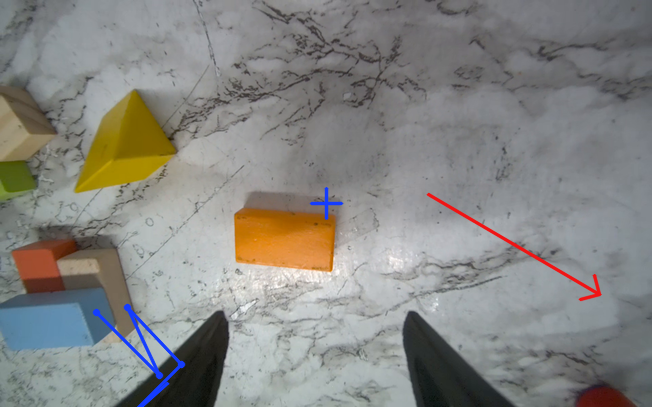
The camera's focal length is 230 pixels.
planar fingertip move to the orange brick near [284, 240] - left by 1.7 cm; up by 0.9 cm
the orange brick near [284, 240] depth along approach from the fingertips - 4.3 cm
